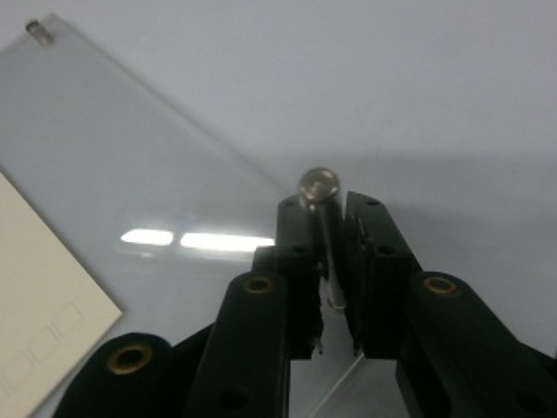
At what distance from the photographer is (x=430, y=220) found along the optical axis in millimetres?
124

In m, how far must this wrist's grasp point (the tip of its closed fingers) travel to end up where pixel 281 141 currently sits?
0.053

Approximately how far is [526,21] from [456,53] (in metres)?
0.032

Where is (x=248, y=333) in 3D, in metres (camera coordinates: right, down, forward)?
(-0.005, 0.020, 0.061)

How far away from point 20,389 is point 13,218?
72 mm

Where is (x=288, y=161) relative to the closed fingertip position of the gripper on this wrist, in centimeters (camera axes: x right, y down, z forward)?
(-0.8, -2.7, 3.4)

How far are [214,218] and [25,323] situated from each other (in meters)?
0.079

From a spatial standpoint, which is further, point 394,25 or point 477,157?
point 394,25

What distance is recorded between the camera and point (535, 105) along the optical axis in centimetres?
13.3

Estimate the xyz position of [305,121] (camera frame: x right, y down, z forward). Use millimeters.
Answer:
(11, -35, 152)

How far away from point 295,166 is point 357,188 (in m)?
0.026

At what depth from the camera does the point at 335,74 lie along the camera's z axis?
0.525 ft

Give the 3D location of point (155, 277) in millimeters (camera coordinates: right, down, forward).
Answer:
(-44, 25, 136)

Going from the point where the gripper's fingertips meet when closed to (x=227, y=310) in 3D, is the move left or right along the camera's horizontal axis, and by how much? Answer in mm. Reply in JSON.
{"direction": "left", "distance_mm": 21}

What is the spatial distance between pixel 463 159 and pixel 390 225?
6.3 centimetres

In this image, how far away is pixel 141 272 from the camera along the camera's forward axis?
0.138m

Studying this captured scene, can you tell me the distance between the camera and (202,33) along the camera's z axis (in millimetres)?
192

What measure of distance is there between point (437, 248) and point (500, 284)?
0.021 metres

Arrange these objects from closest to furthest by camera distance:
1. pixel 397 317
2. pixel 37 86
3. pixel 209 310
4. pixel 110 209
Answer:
pixel 397 317
pixel 209 310
pixel 110 209
pixel 37 86

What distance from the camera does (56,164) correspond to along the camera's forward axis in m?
0.172

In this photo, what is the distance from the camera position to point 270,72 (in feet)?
0.553

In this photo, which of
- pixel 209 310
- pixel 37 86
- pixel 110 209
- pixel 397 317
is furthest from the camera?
pixel 37 86

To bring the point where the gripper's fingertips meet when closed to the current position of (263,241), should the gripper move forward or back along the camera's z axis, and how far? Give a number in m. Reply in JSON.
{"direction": "forward", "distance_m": 0.022}

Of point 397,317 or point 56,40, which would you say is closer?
point 397,317

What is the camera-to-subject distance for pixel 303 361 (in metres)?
0.095

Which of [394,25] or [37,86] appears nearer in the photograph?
[394,25]

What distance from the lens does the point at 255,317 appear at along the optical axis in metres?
0.064
